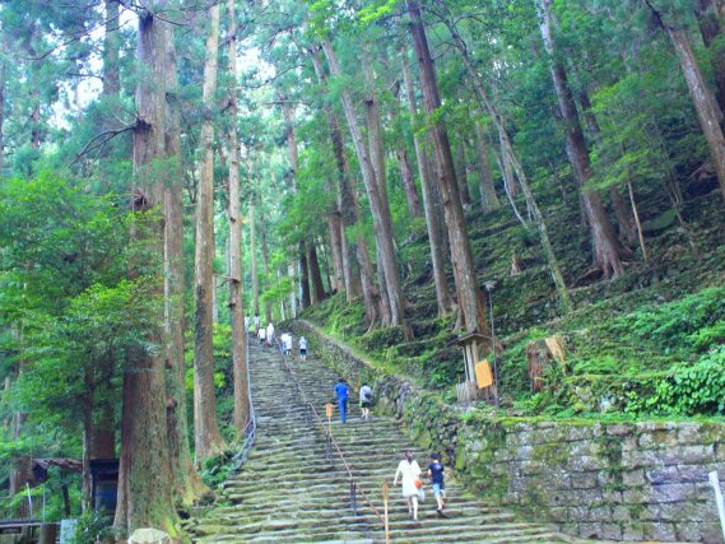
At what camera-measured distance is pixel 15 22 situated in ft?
37.9

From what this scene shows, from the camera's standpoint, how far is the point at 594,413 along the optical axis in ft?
30.4

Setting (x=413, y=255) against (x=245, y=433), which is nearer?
(x=245, y=433)

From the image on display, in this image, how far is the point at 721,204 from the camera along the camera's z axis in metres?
15.4

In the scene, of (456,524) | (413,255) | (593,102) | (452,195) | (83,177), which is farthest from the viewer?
(413,255)

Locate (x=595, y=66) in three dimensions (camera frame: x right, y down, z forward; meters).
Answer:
(6.85, -6.02, 18.14)

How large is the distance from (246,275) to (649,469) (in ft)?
142

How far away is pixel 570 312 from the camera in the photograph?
1380 cm

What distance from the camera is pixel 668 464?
25.8ft

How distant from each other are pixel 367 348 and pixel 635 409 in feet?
34.5

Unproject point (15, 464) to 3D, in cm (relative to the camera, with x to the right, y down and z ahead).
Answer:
(-989, 549, 1796)

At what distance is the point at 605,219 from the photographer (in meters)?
16.4

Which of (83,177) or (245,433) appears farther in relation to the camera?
(245,433)

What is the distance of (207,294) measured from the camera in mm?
14542

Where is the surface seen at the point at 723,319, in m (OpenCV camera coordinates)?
(6.16, 0.81, 10.51)

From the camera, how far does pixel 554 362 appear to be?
1083 cm

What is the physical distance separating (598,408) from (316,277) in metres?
23.9

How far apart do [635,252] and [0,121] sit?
62.7 feet

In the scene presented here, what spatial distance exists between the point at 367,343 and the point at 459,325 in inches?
166

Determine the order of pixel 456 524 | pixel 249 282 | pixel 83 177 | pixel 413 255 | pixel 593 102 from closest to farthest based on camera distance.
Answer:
pixel 456 524 < pixel 83 177 < pixel 593 102 < pixel 413 255 < pixel 249 282

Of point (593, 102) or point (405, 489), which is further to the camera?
point (593, 102)

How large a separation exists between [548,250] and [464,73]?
19.0 ft

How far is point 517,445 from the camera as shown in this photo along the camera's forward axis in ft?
31.3
